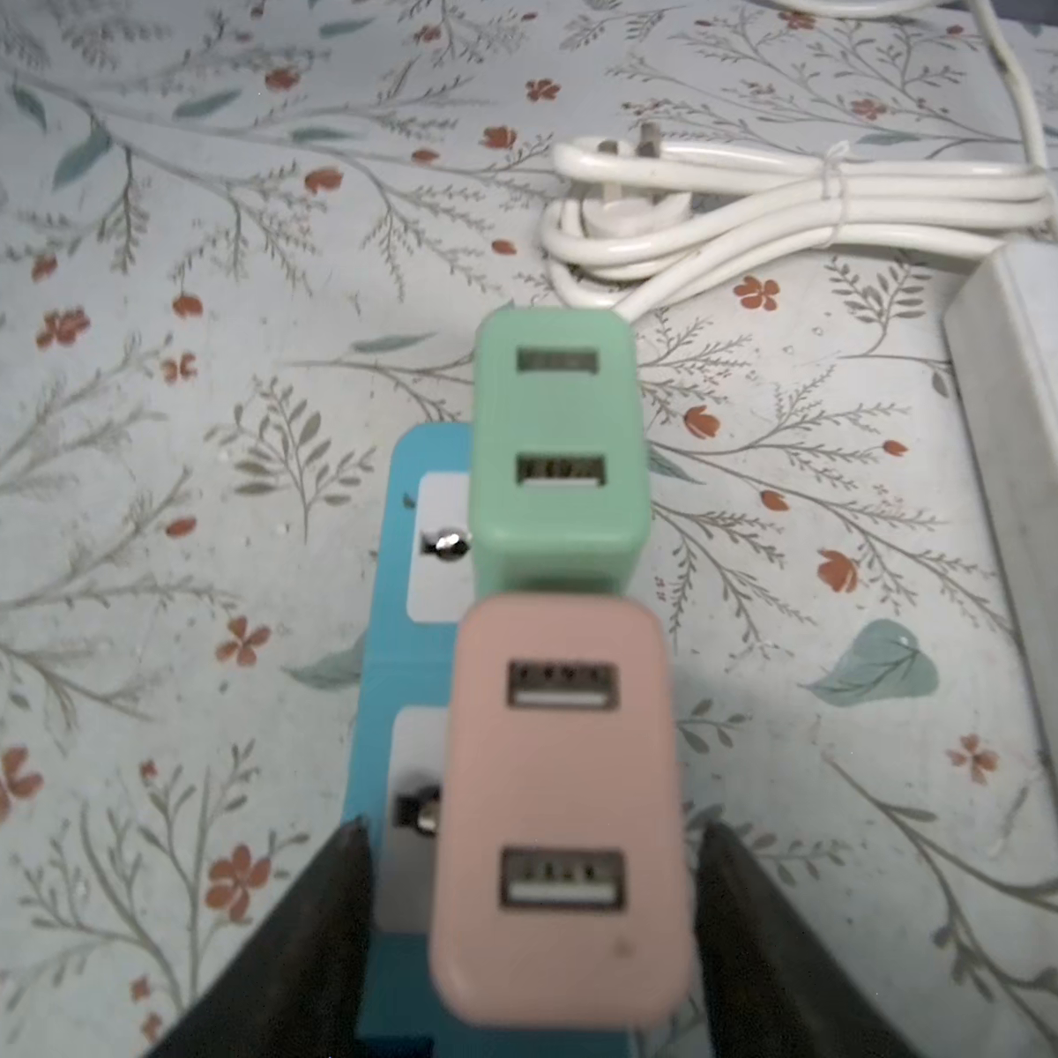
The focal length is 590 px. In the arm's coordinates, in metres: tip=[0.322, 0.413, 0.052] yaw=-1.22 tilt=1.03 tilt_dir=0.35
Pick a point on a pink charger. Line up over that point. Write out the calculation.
Pink charger: at (562, 945)
Going straight down, the gripper lands at: (528, 854)
Offset right in the image ≈ 0.003 m
Offset up in the image ≈ -0.010 m
Image right, in the arm's axes = (cos(yaw), sin(yaw)) = (cos(-1.22), sin(-1.22)) = (0.344, -0.939)
Image up, in the arm's axes = (-sin(yaw), cos(yaw)) = (0.939, 0.344)
Move = offset right × image right + offset up × image up = 0.003 × (0.344, -0.939) + (-0.010) × (0.939, 0.344) = (-0.008, -0.006) m
New position = tip + move = (0.322, 0.413) + (-0.008, -0.006) = (0.314, 0.407) m
Distance to move = √((-0.008)² + (-0.006)²) = 0.010 m
Already lined up (within 0.02 m)? 0.010 < 0.02, so yes
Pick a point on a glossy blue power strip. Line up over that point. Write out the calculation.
Glossy blue power strip: at (410, 651)
Going straight down, the gripper lands at: (528, 854)
Offset right in the image ≈ -0.023 m
Offset up in the image ≈ 0.034 m
Image right, in the arm's axes = (cos(yaw), sin(yaw)) = (cos(-1.22), sin(-1.22)) = (0.344, -0.939)
Image up, in the arm's axes = (-sin(yaw), cos(yaw)) = (0.939, 0.344)
Move = offset right × image right + offset up × image up = -0.023 × (0.344, -0.939) + 0.034 × (0.939, 0.344) = (0.024, 0.033) m
New position = tip + move = (0.322, 0.413) + (0.024, 0.033) = (0.346, 0.446) m
Distance to move = √(0.024² + 0.033²) = 0.041 m
Already lined up (within 0.02 m)? 0.041 ≥ 0.02, so no
